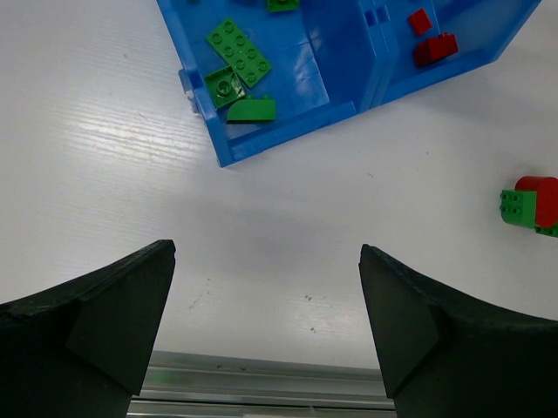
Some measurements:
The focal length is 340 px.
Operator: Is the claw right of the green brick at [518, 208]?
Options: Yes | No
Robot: No
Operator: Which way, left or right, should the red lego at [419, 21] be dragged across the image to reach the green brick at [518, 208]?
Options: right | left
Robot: right
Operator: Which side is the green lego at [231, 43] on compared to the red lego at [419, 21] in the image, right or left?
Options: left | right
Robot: left
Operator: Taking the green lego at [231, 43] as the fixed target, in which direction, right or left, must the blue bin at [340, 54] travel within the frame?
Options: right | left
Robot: left
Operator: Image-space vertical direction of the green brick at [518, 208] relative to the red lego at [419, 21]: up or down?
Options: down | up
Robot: down
